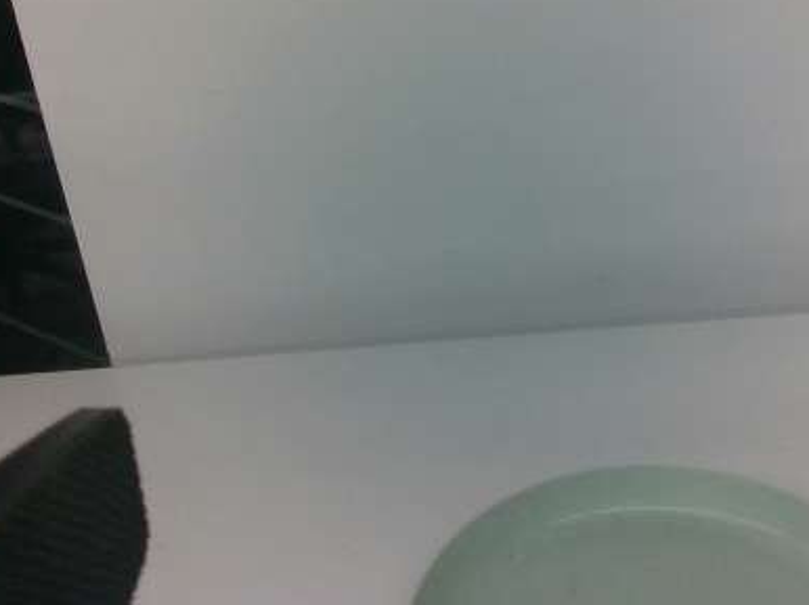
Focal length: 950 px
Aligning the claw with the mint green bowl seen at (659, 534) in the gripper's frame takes 7 centimetres to the right and 20 centimetres down.
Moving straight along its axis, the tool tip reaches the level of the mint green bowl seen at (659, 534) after 23 centimetres.
